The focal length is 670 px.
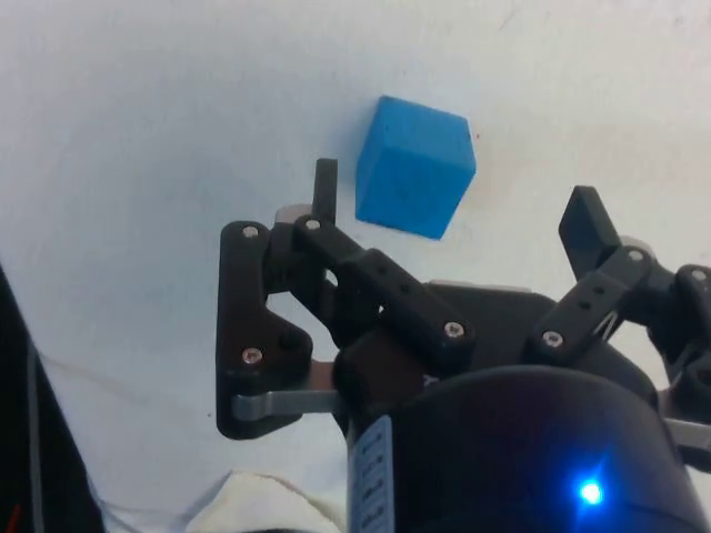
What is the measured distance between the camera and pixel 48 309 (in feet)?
1.541

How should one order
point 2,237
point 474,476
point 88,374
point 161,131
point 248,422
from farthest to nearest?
point 88,374
point 2,237
point 161,131
point 248,422
point 474,476

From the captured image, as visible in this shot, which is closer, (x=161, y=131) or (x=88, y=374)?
(x=161, y=131)

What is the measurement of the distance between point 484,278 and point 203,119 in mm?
205

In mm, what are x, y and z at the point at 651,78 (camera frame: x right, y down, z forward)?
(150, -102, 347)

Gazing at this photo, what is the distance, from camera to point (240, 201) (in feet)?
1.322

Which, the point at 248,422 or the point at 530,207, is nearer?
the point at 248,422

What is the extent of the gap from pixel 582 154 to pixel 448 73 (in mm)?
93

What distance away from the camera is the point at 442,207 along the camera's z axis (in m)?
0.349

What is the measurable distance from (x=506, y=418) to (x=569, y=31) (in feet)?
0.896

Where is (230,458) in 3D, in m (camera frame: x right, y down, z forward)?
(-0.113, 0.160, 0.604)

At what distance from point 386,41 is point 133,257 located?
0.213 m

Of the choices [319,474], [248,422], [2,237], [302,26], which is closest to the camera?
[248,422]

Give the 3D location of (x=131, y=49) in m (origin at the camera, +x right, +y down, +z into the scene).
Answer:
(-0.112, -0.114, 0.338)

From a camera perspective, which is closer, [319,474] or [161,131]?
[161,131]

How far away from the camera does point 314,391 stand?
147mm

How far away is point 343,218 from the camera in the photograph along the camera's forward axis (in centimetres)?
41.1

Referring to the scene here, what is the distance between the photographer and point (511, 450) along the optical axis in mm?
107

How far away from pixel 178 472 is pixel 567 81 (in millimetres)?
476

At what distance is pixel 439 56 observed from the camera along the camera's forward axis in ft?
1.113

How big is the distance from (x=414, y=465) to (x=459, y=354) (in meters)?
0.031

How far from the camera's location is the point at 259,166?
1.262 feet

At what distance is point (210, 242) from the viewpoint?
42.5 centimetres
